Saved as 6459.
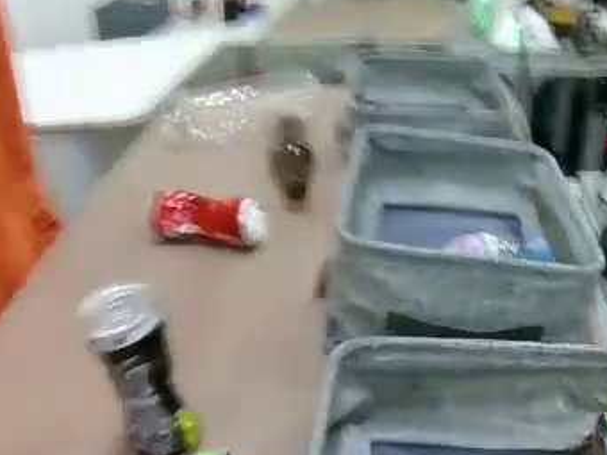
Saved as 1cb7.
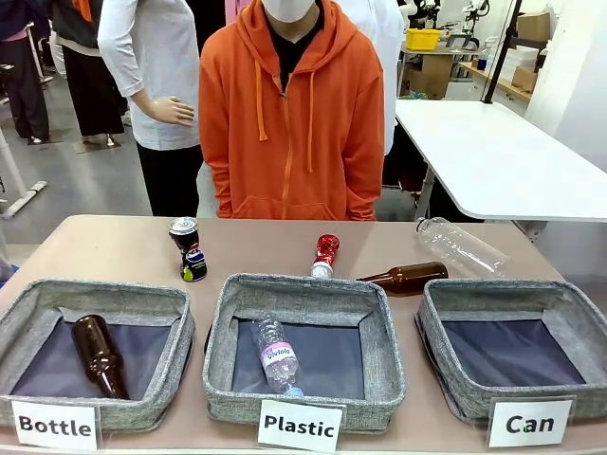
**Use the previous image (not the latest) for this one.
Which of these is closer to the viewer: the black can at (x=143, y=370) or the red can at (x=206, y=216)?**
The black can, I think.

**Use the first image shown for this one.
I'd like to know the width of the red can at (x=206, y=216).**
That'd be about 2.0 in.

